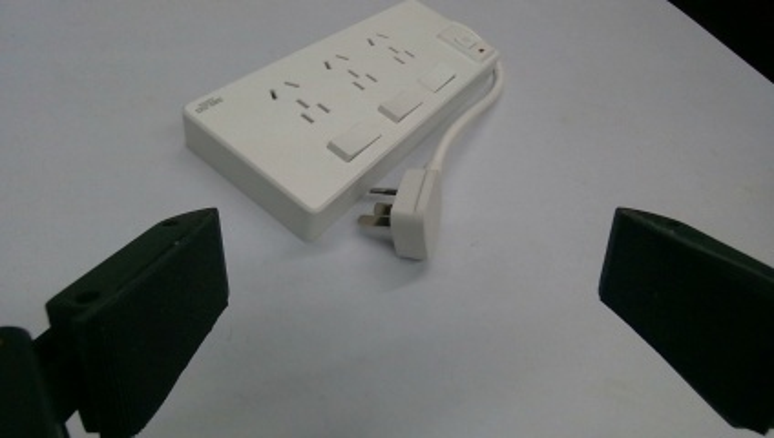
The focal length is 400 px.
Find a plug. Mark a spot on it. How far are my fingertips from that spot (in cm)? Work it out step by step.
Where the fingertips would meet: pixel (420, 245), depth ≈ 11.4 cm
Plug: pixel (409, 216), depth ≈ 17.3 cm
Ahead = object depth − fingertip depth = 17.3 − 11.4 = 5.9 cm
Right of the fingertips ≈ 0.0 cm
Down from the fingertips ≈ -0.9 cm
Straight-line distance = √(ahead² + right² + down²) = √(5.9² + 0.0² + (-0.9)²) = 6.0 cm
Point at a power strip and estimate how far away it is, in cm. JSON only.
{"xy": [305, 132], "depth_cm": 19.8}
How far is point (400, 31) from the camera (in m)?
0.277
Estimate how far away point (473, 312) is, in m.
0.193
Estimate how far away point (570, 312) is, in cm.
20.8
